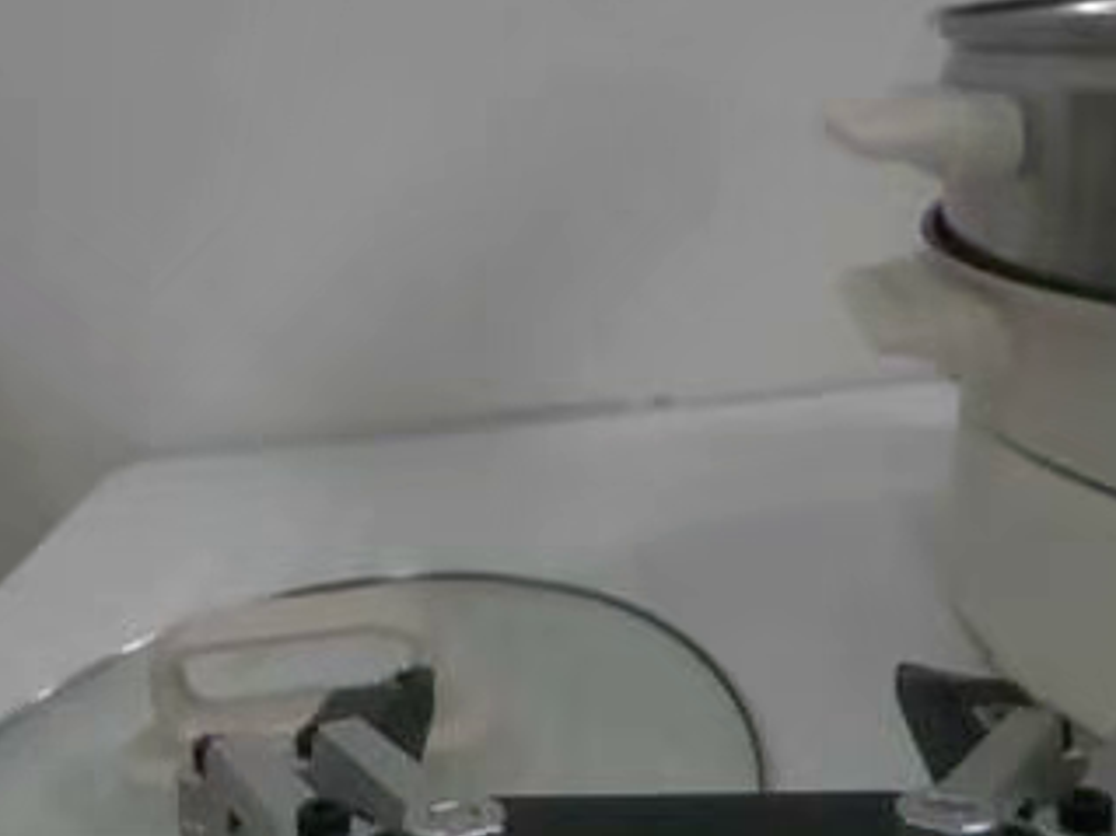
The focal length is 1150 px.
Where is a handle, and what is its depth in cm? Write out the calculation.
Pixel: (942, 131)
Endpoints: (830, 136), (1023, 136)
Span in the image = 1023 - 830 = 193 px
Physical span ≈ 5.7 cm
Distance = focal length × physical span / span in the image = 1150 × 5.7 / 193 = 34.0 cm
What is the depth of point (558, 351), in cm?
68.1
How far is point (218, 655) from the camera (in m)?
0.35
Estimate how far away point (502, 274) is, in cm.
66.5
